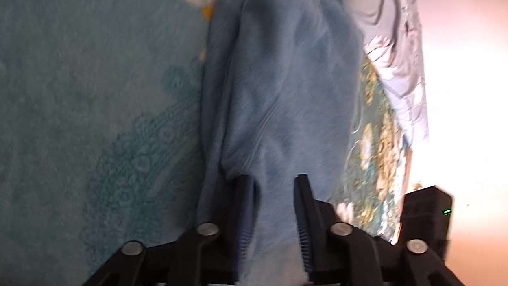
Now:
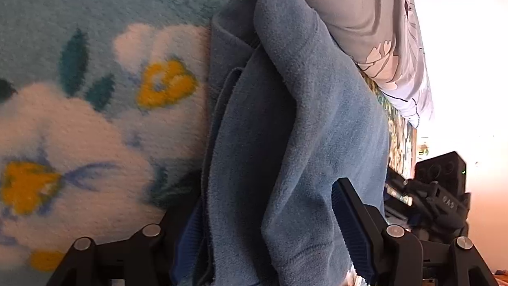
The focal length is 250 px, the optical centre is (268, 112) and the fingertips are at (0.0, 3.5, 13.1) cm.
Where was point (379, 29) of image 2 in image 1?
[380, 25]
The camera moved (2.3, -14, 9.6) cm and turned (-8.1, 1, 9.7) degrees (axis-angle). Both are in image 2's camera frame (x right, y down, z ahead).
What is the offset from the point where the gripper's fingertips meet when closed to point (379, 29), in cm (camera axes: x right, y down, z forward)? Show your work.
Match in image 1: (380, 25)
Lens distortion: too large to triangulate
Estimated depth ≈ 29.8 cm
Right of the camera ≈ 14.9 cm
Down from the camera ≈ -11.0 cm
From the fingertips = (right, down, depth) - fingertips = (14.9, -11.0, 29.8) - (0.0, 3.5, 13.1) = (14.9, -14.5, 16.7) cm
Between the fingers? no
